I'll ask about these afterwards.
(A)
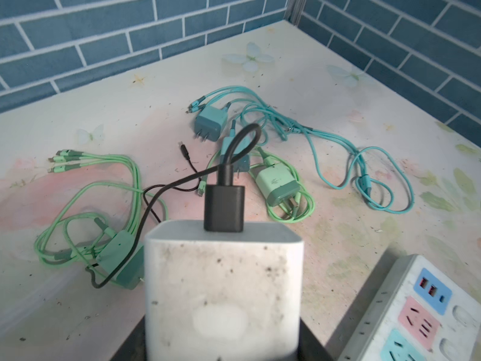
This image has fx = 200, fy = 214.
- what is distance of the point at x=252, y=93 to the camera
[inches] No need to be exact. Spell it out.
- Sixteen inches.
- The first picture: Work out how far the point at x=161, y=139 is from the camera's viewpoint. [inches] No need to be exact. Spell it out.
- Thirteen inches.
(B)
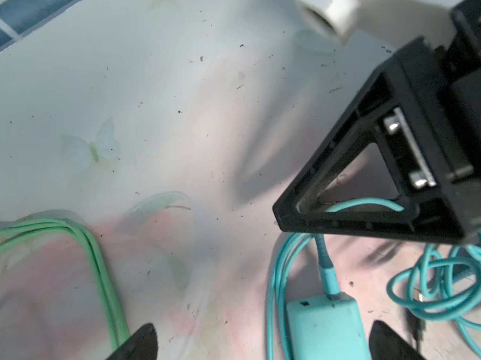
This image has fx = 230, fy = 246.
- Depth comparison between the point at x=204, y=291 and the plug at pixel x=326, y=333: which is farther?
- The point at x=204, y=291.
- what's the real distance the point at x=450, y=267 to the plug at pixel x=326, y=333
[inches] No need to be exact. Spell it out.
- Four inches.
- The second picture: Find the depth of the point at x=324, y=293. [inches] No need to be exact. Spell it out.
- Six inches.
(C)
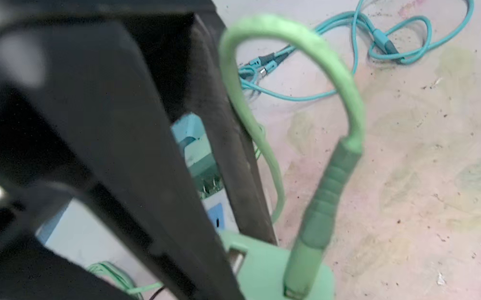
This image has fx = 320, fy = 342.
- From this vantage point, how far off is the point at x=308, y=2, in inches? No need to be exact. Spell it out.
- Seventeen inches.
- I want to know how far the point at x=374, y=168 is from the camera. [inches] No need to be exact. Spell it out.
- Ten inches.
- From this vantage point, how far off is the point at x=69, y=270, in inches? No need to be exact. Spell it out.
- Three inches.
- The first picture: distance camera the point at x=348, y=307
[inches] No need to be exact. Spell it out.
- Ten inches.
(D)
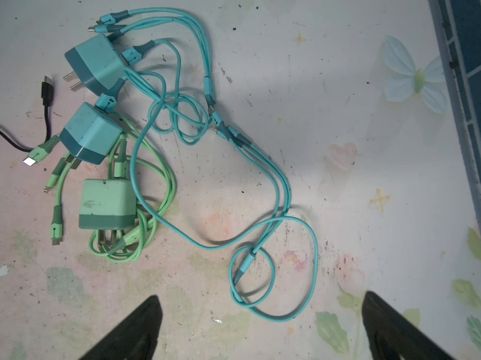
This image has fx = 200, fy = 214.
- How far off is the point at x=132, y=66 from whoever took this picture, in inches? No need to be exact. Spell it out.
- Ten inches.
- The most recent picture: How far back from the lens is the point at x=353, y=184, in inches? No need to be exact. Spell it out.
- Nine inches.
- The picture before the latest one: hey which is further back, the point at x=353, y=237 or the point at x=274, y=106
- The point at x=274, y=106.
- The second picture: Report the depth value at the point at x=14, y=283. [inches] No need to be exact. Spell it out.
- Seven inches.
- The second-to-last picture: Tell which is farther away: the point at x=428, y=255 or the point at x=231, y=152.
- The point at x=428, y=255.
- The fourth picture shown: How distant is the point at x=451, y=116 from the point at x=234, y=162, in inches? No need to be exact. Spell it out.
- Eleven inches.
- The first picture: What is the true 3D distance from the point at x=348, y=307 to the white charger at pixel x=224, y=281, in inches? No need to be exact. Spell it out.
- Ten inches.
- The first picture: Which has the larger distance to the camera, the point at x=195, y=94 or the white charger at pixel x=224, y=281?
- The point at x=195, y=94.
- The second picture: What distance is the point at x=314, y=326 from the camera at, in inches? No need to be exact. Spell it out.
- Five inches.
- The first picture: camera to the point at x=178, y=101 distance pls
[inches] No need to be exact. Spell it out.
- Fifteen inches.
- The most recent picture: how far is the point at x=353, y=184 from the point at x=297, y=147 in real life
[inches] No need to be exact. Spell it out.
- Three inches.
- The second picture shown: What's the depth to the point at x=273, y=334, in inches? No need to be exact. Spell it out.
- Six inches.
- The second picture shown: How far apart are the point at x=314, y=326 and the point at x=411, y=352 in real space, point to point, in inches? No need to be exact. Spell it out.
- Three inches.
